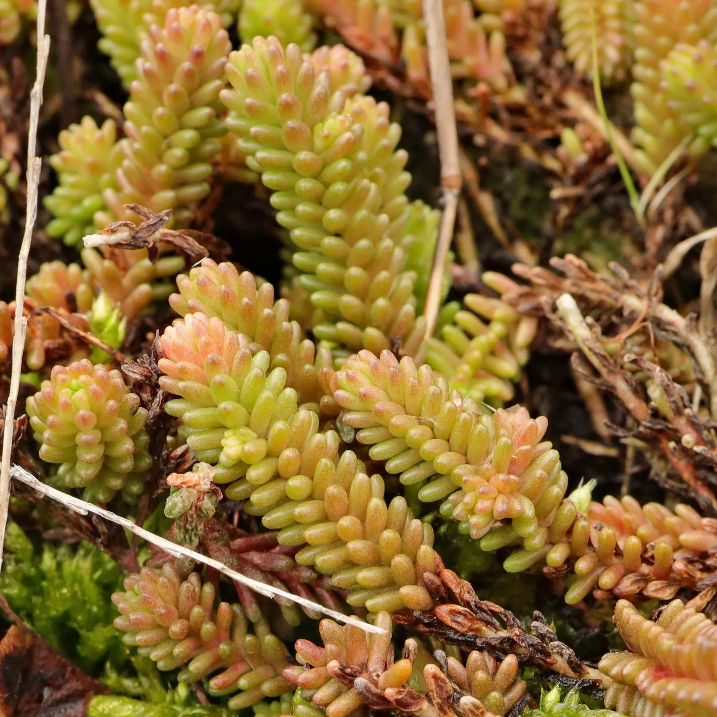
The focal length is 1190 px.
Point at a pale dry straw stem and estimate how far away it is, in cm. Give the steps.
Position in the image: (181, 551)
Edges: (9, 474), (385, 631)
Size in pixels = √((385 - 9)² + (631 - 474)²) = 407 px
Actual size ≈ 3.1 cm
Distance from the camera = focal length · actual size / size in pixels = 1190 · 3.1 / 407 = 9.1 cm
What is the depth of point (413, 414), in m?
0.094
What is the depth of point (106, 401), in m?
0.092
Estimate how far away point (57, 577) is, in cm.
10.5
